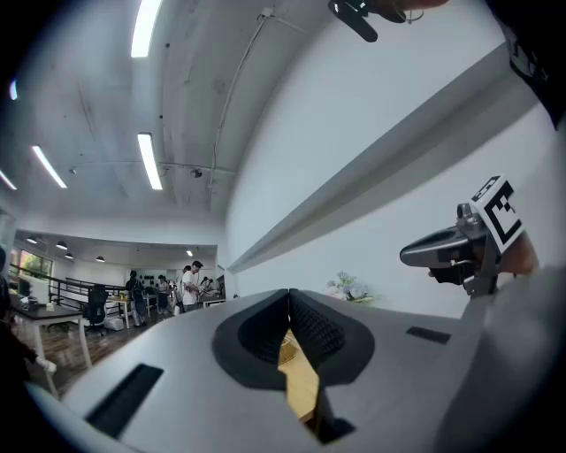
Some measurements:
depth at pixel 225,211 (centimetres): 337.3
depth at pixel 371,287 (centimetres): 48.5
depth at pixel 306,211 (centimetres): 77.5
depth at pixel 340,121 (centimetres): 46.3
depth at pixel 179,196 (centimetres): 271.6
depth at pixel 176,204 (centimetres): 291.2
